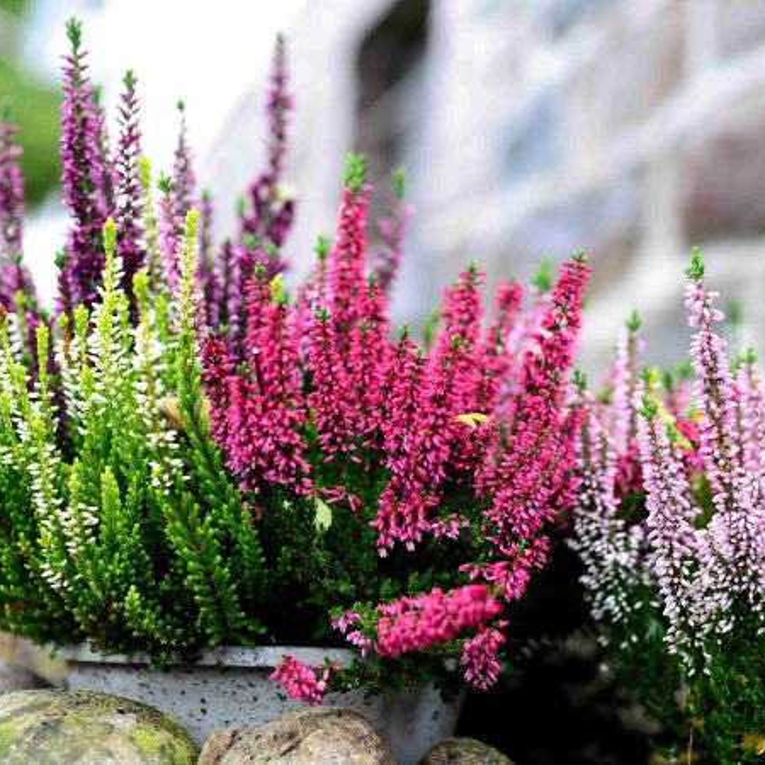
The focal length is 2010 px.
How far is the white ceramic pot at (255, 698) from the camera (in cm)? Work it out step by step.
Edges: (63, 675), (458, 716)
Physical span ≈ 16.0 cm
Span in the image = √((458 − 63)² + (716 − 675)²) = 397 px
Depth = focal length × physical span ÷ span in the image = 2010 × 16.0 ÷ 397 = 81.0 cm
